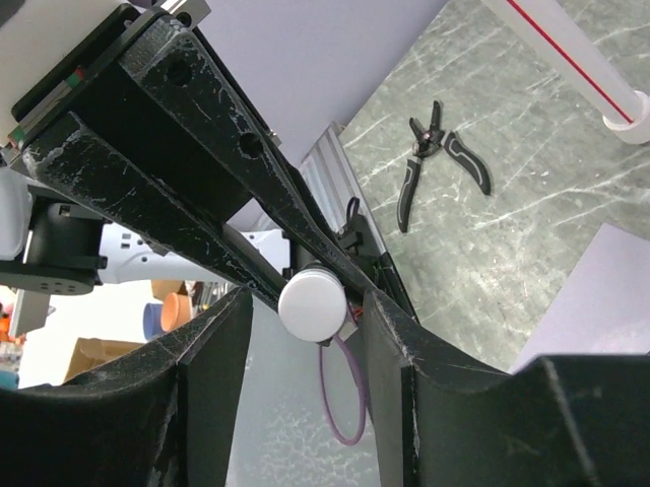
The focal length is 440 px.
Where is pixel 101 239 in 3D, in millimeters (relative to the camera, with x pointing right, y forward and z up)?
(-224, 438, 4)

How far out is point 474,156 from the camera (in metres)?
0.513

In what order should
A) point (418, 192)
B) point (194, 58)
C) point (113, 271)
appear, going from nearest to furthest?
point (194, 58) < point (113, 271) < point (418, 192)

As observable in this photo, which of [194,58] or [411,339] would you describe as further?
[194,58]

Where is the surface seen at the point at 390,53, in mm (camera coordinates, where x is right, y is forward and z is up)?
(100, 674, 293)

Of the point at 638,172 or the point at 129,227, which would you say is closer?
the point at 129,227

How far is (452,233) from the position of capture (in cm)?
52.1

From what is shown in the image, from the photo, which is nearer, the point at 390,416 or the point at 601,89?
the point at 390,416

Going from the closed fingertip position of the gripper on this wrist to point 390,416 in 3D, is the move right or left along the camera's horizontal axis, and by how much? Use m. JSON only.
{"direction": "right", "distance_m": 0.019}

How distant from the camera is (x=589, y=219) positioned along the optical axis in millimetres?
404

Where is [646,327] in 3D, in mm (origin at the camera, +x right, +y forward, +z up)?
(258, 351, -67)

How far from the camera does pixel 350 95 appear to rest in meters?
0.719

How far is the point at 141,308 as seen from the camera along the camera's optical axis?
2928 millimetres

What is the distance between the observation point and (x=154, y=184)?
0.471ft

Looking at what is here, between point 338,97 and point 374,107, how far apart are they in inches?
2.72

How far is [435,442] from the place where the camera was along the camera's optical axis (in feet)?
0.179

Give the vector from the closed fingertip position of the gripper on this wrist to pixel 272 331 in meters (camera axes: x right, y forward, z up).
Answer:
(-0.085, 0.618, -0.135)

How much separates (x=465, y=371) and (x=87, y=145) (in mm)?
119

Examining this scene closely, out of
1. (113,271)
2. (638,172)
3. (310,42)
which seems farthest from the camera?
(310,42)

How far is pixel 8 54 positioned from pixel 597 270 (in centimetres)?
43.2

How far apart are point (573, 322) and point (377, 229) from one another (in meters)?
0.287

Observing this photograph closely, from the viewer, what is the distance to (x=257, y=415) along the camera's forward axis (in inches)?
29.61

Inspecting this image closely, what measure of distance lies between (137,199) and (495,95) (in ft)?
1.572

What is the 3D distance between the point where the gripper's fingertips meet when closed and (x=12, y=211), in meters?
0.294

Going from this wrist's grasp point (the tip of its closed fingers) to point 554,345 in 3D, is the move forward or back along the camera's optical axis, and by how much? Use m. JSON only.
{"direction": "forward", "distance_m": 0.255}

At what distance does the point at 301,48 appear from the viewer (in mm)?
634

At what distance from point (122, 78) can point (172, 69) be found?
15 mm
